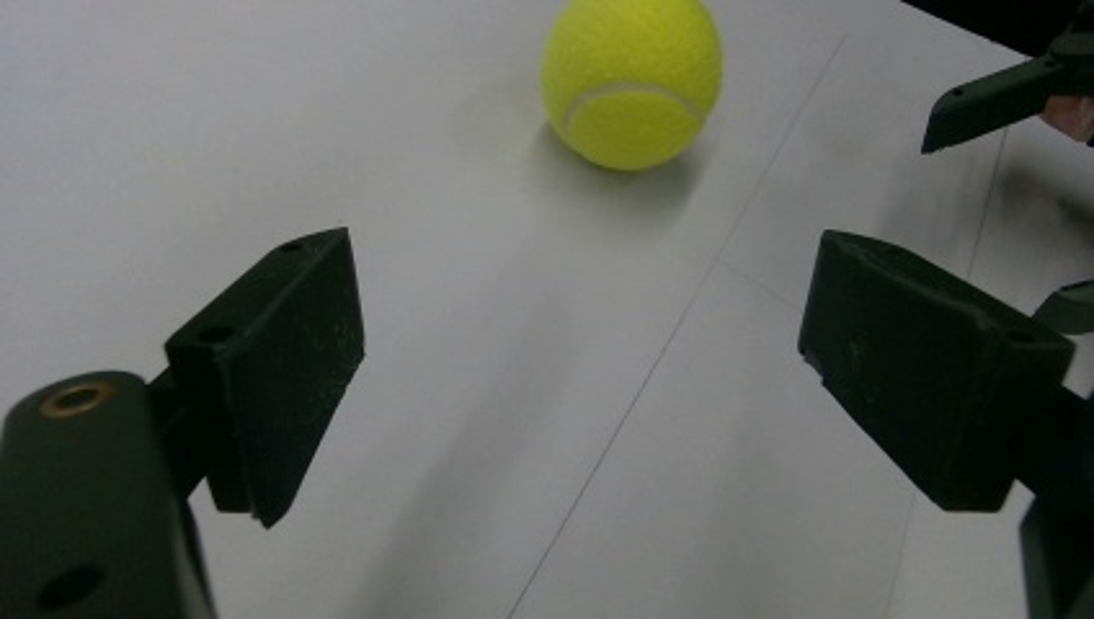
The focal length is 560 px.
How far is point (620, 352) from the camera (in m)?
0.189
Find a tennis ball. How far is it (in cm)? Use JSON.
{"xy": [633, 55], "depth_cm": 17.9}
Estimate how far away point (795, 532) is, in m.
0.169
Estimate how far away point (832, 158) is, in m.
0.255
